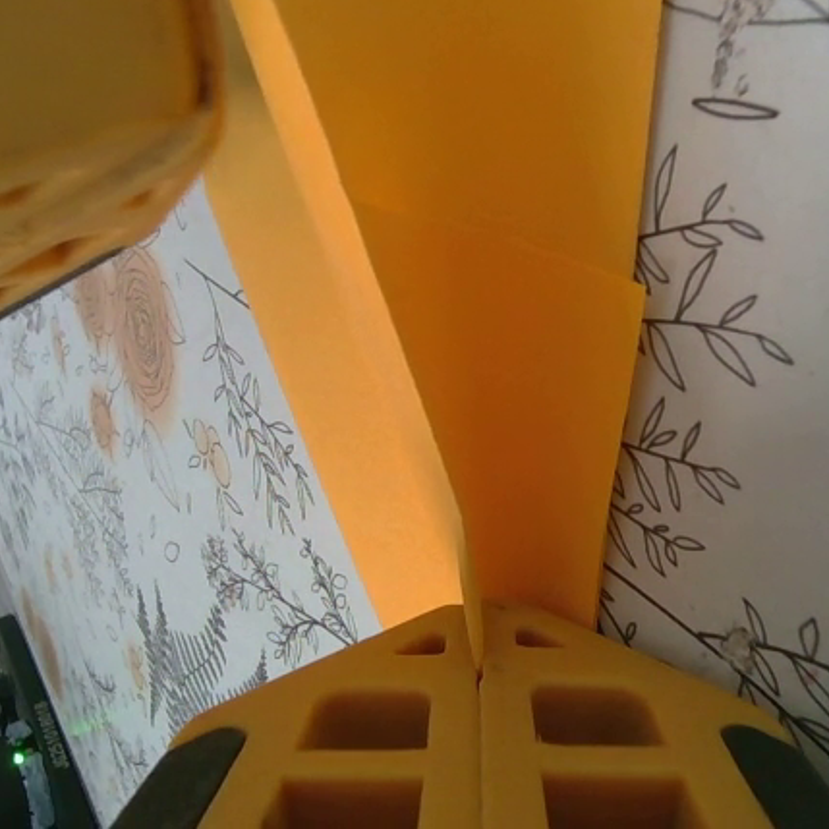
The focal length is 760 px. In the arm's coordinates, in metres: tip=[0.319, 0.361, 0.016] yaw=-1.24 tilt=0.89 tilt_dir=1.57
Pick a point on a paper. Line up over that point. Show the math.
Paper: pixel (476, 190)
Going straight down, the gripper lands at: (507, 629)
Gap right in the image ≈ 0.009 m (measured parallel to the ground, though from here the point appears left of the landing spot)
Gap up in the image ≈ 0.054 m
Image right, in the arm's axes = (cos(yaw), sin(yaw)) = (cos(-1.24), sin(-1.24)) = (0.325, -0.946)
Image up, in the arm's axes = (-sin(yaw), cos(yaw)) = (0.946, 0.325)
Move = gap right × image right + gap up × image up = 0.009 × (0.325, -0.946) + 0.054 × (0.946, 0.325) = (0.054, 0.009) m
New position = tip + move = (0.319, 0.361) + (0.054, 0.009) = (0.373, 0.370) m
Length of the move = √(0.054² + 0.009²) = 0.055 m
Lined up before the move (within 0.02 m)? 0.055 ≥ 0.02, so no
